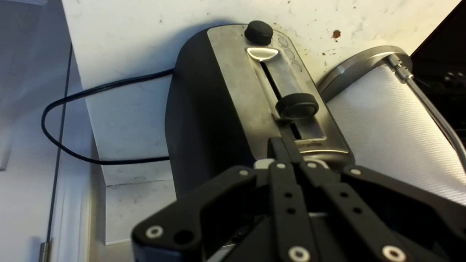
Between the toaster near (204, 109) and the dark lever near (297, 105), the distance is three inches.
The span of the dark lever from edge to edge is one inch.
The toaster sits nine inches from the camera.
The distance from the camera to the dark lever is eight inches.
